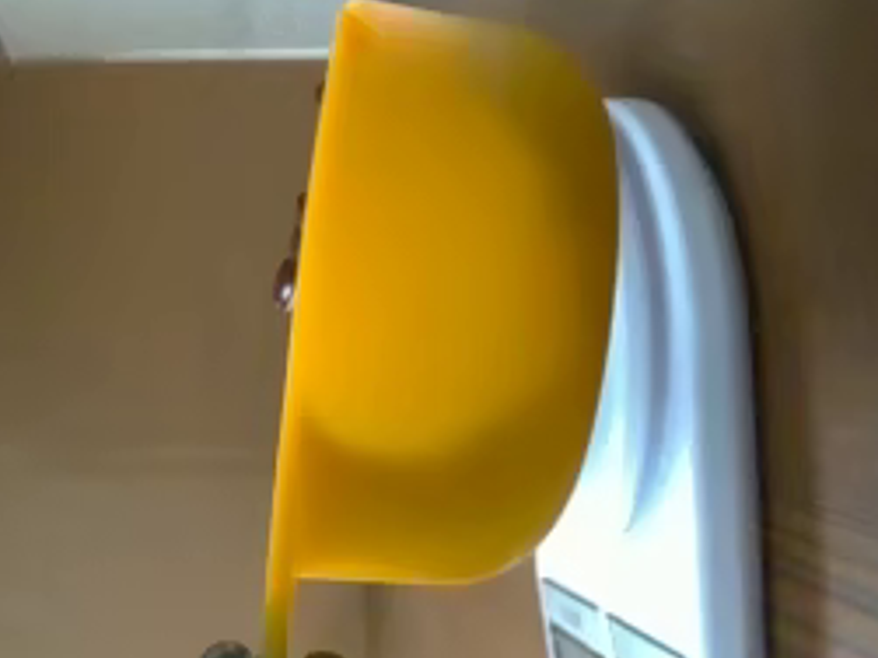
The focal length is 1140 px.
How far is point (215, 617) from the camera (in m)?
1.149
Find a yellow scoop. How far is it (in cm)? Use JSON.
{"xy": [459, 232], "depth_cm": 10.3}
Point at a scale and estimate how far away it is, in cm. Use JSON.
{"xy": [645, 558], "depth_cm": 31.8}
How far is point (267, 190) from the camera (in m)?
1.184
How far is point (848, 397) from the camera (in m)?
0.259
